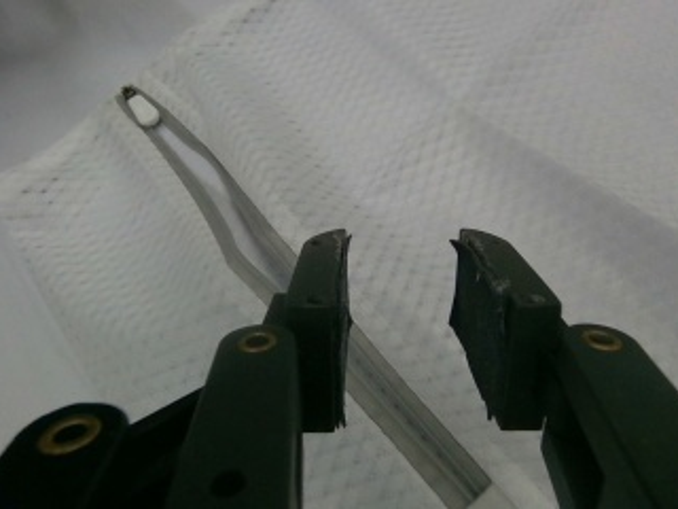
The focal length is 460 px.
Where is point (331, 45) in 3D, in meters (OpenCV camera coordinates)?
(-0.003, -0.104, 0.229)

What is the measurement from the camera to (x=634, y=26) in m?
0.19

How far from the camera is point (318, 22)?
240 mm

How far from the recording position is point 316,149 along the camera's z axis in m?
0.20

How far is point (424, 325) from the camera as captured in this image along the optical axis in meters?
0.15

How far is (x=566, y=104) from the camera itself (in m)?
0.18

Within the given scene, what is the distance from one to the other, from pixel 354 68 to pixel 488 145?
78 millimetres

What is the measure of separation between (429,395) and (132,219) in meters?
0.15

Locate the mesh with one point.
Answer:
(562, 128)

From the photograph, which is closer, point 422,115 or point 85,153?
point 422,115

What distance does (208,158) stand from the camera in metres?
0.22

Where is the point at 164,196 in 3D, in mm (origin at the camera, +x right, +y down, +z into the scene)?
(-78, -26, 214)

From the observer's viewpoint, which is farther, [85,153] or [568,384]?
[85,153]

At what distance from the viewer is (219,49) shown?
0.809 feet

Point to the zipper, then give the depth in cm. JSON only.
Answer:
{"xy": [204, 177], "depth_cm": 21.4}

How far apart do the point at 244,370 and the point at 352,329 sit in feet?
0.33

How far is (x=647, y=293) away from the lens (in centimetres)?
14.5

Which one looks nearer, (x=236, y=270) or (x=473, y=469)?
(x=473, y=469)

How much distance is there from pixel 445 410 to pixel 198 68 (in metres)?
0.20
